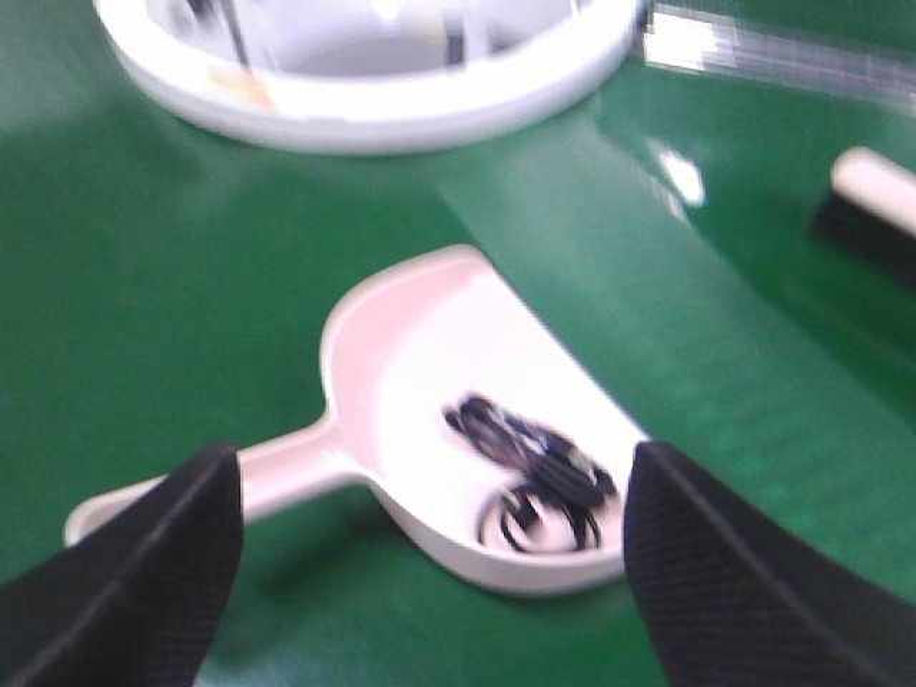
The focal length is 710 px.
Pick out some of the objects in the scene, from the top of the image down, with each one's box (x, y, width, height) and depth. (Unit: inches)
black and white object: [813, 147, 103, 139], 19.1 in
pink plastic scoop: [64, 246, 580, 348], 18.5 in

